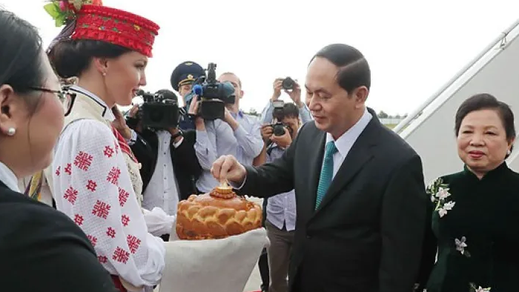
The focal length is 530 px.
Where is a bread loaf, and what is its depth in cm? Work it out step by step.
Location: (216, 215)
Opposite edges: (176, 219), (261, 211)
Apparent size = √((261 − 176)² + (219 − 211)²) = 85 px
Real size ≈ 23.1 cm
Depth = focal length × real size ÷ apparent size = 530 × 23.1 ÷ 85 = 144.0 cm
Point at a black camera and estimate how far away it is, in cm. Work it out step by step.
Location: (213, 95)
Opposite edges: (210, 63), (214, 119)
Apparent size = √((214 − 210)² + (119 − 63)²) = 56 px
Real size ≈ 29.7 cm
Depth = focal length × real size ÷ apparent size = 530 × 29.7 ÷ 56 = 281.1 cm
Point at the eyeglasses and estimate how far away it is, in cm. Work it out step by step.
Location: (57, 93)
Opposite edges: (29, 87), (70, 95)
Apparent size = √((70 − 29)² + (95 − 87)²) = 42 px
Real size ≈ 7.9 cm
Depth = focal length × real size ÷ apparent size = 530 × 7.9 ÷ 42 = 99.7 cm
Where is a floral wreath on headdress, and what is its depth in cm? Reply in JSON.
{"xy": [69, 5], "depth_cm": 150.4}
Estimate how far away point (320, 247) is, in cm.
161.2
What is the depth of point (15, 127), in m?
0.883
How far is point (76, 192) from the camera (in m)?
1.329
